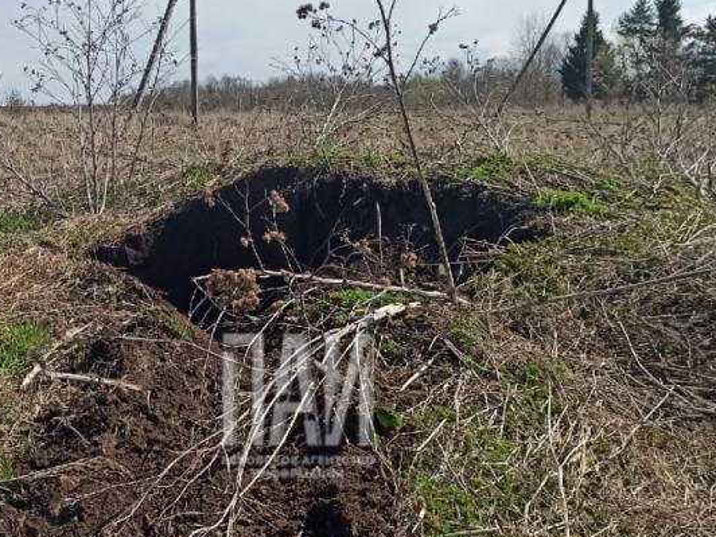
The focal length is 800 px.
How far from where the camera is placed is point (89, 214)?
346 inches

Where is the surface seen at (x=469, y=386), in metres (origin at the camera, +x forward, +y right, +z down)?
(3.80, 0.51, 0.56)

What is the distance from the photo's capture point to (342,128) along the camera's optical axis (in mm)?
9468

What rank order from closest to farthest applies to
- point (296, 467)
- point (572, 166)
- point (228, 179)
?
point (296, 467), point (572, 166), point (228, 179)

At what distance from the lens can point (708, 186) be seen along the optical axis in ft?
20.3

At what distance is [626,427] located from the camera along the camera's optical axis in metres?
3.54

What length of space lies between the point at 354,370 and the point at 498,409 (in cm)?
68

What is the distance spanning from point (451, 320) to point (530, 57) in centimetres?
401

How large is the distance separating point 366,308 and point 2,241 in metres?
4.67

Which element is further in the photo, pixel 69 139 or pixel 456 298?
pixel 69 139

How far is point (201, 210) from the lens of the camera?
778cm

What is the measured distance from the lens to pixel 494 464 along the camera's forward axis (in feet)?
10.7

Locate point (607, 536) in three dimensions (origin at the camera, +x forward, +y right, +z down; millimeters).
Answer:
(2888, 878, 953)

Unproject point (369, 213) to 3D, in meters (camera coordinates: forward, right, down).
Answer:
(6.76, 0.08, -0.46)

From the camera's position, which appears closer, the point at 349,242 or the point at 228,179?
the point at 349,242

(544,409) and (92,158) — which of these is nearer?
(544,409)

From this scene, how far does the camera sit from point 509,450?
3371 mm

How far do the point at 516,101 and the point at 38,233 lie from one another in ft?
32.6

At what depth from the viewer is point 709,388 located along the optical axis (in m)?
3.85

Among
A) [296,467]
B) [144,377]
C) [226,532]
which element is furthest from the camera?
[144,377]

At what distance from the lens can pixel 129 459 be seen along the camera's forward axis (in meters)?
3.35

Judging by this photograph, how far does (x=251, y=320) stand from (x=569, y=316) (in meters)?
1.75

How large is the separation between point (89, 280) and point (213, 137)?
5653 mm
